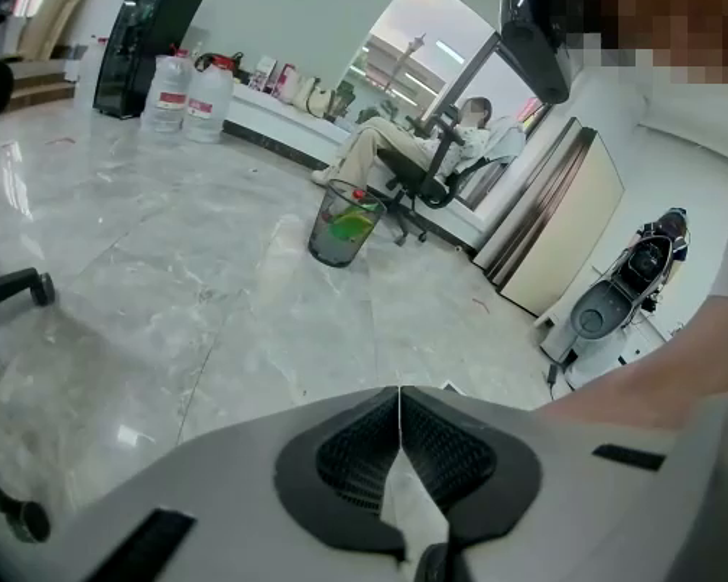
What's the distance from my viewpoint to pixel (351, 293)? Measure in inches. Just the number. Answer: 31.0
Need the closer of pixel (558, 293) and pixel (429, 276) to the camera. Answer: pixel (429, 276)
how far away is pixel (487, 181) from the camera in this shot
Measure in inches. Just the number. Answer: 78.8
Find the depth of pixel (555, 393). Measure in inches. Just the number. Answer: 37.9
